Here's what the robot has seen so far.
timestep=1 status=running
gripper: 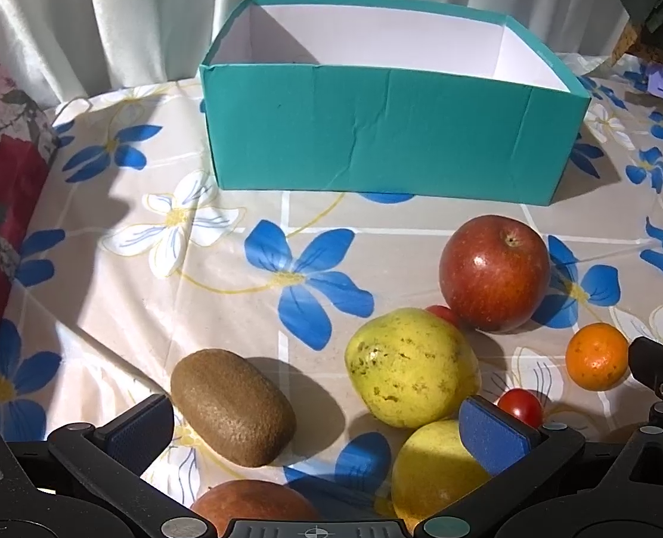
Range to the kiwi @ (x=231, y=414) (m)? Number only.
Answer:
0.192
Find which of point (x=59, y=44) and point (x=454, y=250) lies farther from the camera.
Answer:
point (x=59, y=44)
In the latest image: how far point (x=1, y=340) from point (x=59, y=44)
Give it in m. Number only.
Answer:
0.374
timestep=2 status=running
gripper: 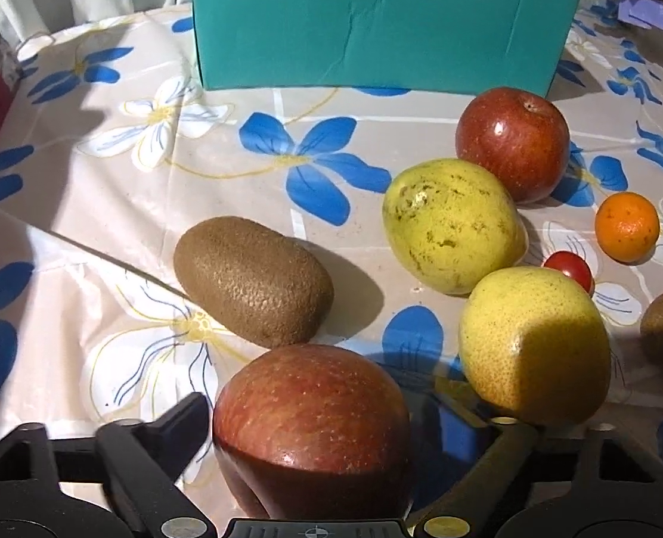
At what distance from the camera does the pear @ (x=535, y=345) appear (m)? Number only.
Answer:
0.139
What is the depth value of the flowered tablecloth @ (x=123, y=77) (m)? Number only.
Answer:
0.319
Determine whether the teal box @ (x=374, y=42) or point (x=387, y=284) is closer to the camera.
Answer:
point (x=387, y=284)
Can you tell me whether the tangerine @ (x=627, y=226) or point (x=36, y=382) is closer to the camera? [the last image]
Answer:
point (x=36, y=382)
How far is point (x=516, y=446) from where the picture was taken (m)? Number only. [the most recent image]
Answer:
0.086
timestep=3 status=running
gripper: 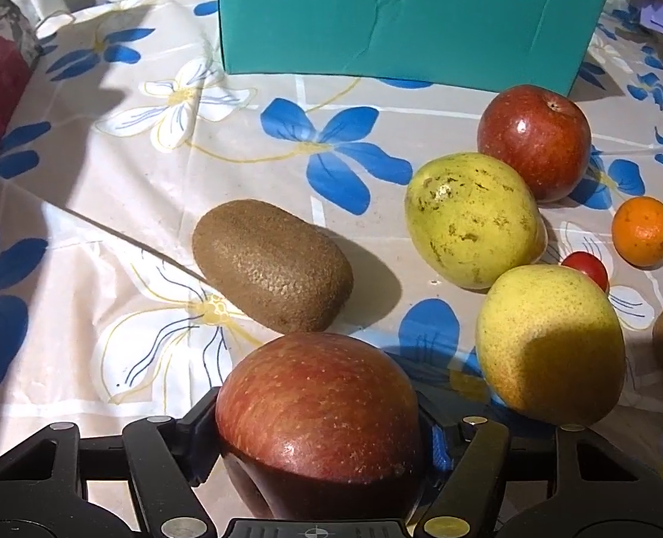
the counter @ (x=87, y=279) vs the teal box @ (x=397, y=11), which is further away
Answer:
teal box
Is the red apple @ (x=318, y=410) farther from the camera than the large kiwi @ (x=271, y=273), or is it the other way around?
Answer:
large kiwi
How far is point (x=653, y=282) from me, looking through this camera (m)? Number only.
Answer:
0.224
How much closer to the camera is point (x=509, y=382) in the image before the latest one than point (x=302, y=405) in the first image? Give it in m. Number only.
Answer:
0.093
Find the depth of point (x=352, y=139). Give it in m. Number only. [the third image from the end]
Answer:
0.312
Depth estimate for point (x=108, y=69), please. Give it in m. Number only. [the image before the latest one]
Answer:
0.331
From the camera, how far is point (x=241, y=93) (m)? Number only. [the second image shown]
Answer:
0.304
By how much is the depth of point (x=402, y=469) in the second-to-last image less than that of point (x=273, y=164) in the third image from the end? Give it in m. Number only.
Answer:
0.230
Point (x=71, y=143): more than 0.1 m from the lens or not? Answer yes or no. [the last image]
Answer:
Yes.
